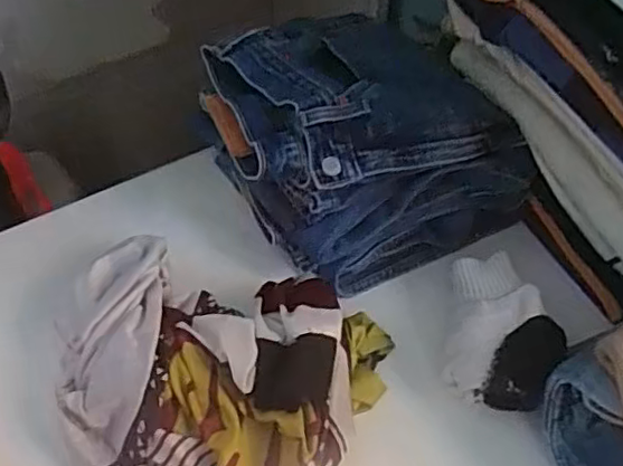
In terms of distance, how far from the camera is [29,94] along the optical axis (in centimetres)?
109.1

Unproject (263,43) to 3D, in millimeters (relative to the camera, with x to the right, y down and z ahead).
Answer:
(-46, -181, 656)

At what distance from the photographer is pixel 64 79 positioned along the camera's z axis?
3.682 feet

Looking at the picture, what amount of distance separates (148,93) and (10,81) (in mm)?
225

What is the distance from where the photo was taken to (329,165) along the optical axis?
576mm

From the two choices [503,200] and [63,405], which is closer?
[63,405]

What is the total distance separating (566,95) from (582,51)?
3.9cm

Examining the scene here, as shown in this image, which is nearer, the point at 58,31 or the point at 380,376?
the point at 380,376

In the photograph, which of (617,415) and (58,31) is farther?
(58,31)

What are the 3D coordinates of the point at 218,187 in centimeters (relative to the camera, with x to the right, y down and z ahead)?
(-9.8, -4.8, 72.2)

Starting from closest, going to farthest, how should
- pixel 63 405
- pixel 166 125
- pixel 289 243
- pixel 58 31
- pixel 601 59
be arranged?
pixel 601 59
pixel 63 405
pixel 289 243
pixel 58 31
pixel 166 125

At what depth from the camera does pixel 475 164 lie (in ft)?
1.983

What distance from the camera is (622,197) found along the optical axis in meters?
0.534

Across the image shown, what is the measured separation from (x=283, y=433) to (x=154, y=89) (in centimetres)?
83.6

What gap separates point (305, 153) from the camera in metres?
0.579

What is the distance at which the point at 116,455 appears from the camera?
534mm

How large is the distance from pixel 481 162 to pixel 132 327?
33.3 centimetres

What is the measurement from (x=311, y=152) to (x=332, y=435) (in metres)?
0.235

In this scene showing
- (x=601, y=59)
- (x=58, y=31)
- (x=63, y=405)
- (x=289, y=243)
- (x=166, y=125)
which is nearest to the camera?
(x=601, y=59)

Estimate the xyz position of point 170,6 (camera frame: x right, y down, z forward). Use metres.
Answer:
(-0.227, -0.365, 1.116)

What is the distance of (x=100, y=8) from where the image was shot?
42.44 inches

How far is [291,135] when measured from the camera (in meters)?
0.579

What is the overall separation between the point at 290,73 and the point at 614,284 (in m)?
0.346
